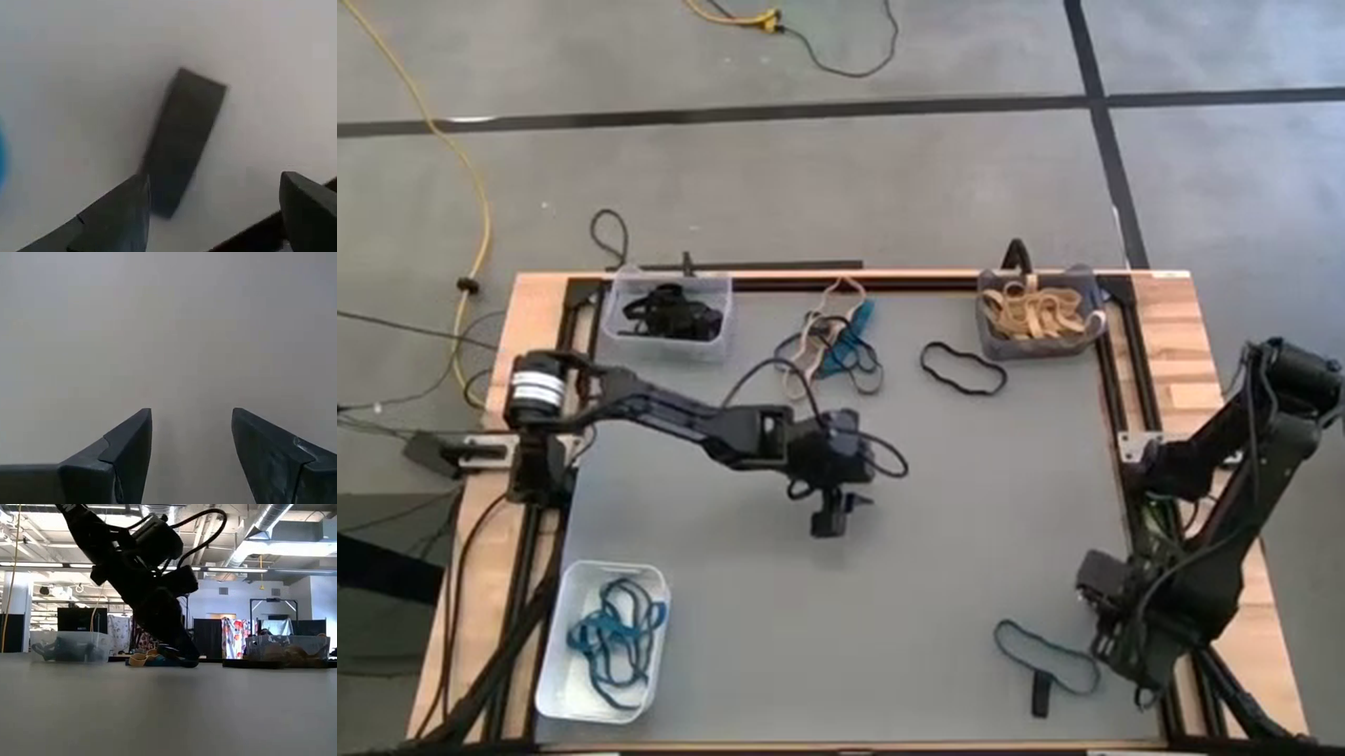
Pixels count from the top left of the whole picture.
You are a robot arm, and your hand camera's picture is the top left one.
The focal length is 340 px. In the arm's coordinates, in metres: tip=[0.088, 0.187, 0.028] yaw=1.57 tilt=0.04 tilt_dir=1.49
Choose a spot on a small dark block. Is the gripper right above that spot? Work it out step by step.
Small dark block: at (185, 140)
Going straight down, the gripper lands at: (209, 149)
Error right in the picture: about -0.010 m
Error up in the picture: about 0.004 m
Picture right, in the arm's axes = (cos(yaw), sin(yaw)) = (cos(1.57), sin(1.57)) = (0.001, 1.000)
Picture up, in the arm's axes = (-sin(yaw), cos(yaw)) = (-1.000, 0.001)
Move = error right * picture right + error up * picture up = -0.010 * (0.001, 1.000) + 0.004 * (-1.000, 0.001) = (-0.004, -0.010) m
New position = tip + move = (0.088, 0.187) + (-0.004, -0.010) = (0.084, 0.177) m
Distance to move = sqrt((-0.004)^2 + (-0.010)^2) = 0.011 m
Lined up (within 0.02 m)? 0.011 < 0.02, so yes
